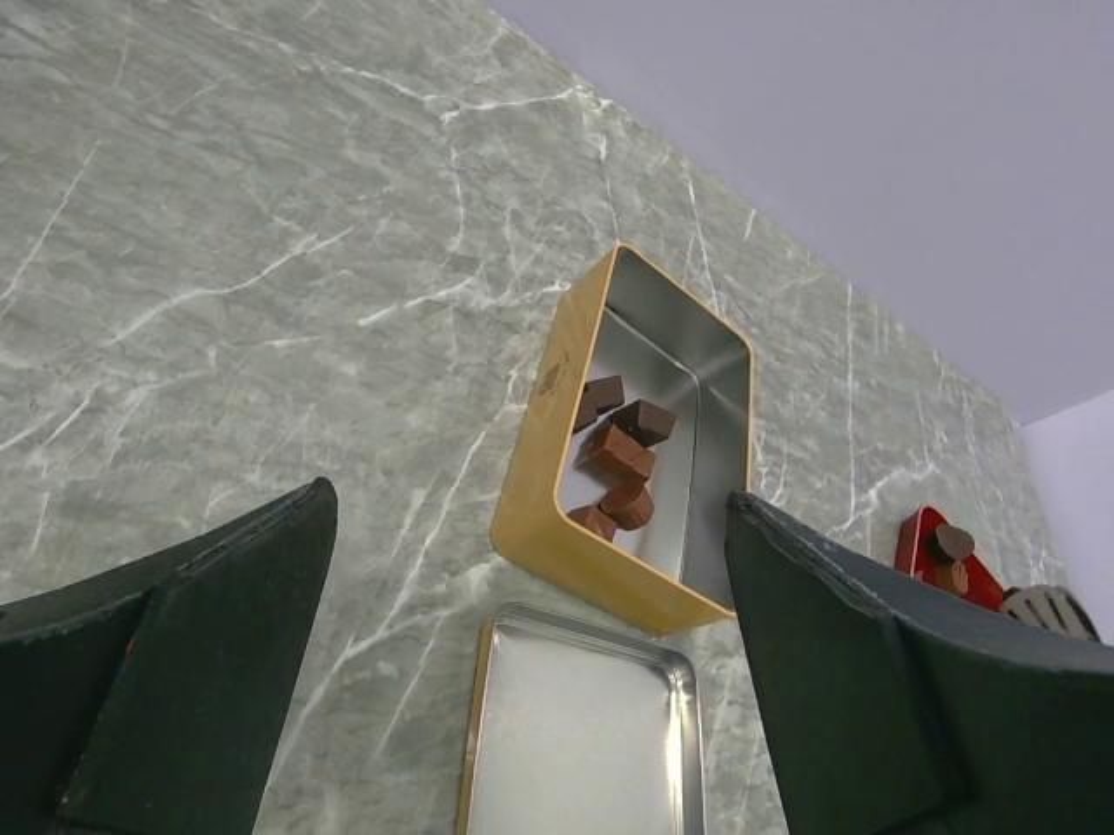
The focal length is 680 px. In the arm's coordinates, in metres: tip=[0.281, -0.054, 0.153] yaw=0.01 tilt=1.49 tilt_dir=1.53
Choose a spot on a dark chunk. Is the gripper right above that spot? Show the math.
Dark chunk: pixel (644, 421)
Spot straight below the gripper: (305, 646)
Gap right in the image: about 0.145 m
Gap up in the image: about 0.140 m
Image right, in the arm's axes = (cos(yaw), sin(yaw)) = (cos(0.01), sin(0.01)) = (1.000, 0.010)
Image up, in the arm's axes = (-sin(yaw), cos(yaw)) = (-0.010, 1.000)
Move = gap right * image right + gap up * image up = 0.145 * (1.000, 0.010) + 0.140 * (-0.010, 1.000) = (0.144, 0.141) m
Target = tip + move = (0.281, -0.054) + (0.144, 0.141) = (0.425, 0.087) m
Distance to move = sqrt(0.144^2 + 0.141^2) = 0.202 m
Lined up (within 0.02 m)? 0.202 >= 0.02, so no
